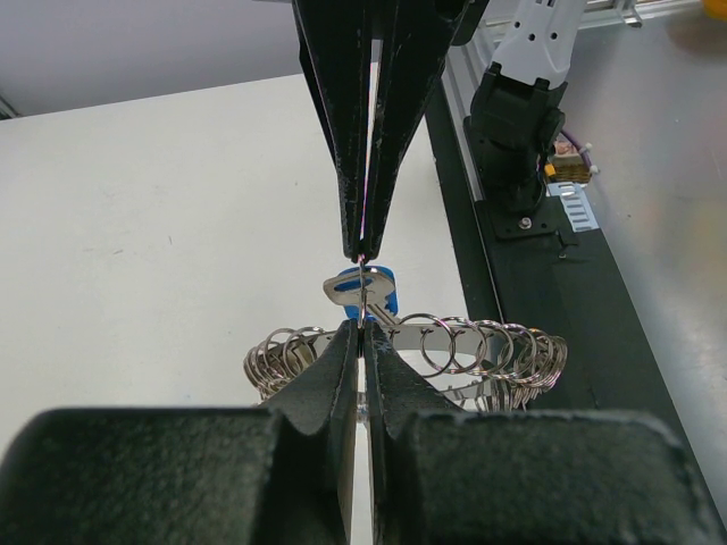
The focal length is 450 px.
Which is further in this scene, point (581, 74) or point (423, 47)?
point (581, 74)

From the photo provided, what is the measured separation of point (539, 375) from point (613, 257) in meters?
0.352

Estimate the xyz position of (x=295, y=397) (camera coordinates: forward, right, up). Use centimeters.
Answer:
(8.4, -1.3, -2.2)

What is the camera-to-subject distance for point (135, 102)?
2.288ft

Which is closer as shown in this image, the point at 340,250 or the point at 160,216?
the point at 340,250

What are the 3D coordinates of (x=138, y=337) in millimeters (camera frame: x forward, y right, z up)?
(496, -256, -65)

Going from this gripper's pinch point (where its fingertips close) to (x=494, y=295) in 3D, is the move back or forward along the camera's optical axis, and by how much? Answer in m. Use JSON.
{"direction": "forward", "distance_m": 0.332}

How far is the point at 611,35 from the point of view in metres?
0.648

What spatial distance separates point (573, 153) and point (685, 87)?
20.0cm

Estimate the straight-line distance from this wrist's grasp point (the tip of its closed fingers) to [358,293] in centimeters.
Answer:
1.5

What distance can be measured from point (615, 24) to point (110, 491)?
0.839 m

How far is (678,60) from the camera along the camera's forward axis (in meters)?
0.610

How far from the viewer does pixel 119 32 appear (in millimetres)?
663

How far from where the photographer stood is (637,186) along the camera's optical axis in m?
0.519

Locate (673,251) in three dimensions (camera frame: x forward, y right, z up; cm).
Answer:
(47.6, 33.1, 3.1)

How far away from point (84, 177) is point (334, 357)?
67.0 centimetres

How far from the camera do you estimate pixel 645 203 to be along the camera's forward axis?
0.507m

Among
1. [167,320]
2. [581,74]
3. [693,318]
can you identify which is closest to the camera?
[693,318]

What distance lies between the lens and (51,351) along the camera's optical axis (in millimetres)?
499

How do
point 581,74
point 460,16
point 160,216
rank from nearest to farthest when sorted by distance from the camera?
point 460,16 → point 160,216 → point 581,74

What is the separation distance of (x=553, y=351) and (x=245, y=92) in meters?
0.636

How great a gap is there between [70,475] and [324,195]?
0.549 metres

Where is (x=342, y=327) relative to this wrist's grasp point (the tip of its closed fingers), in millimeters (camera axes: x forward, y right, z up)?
(-12, -6, 2)

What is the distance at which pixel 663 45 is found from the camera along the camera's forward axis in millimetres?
626

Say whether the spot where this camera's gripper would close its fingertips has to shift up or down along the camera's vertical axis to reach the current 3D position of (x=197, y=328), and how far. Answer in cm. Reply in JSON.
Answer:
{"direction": "down", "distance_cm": 3.7}

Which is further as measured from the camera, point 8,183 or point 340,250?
point 8,183

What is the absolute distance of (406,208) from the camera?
1.784ft
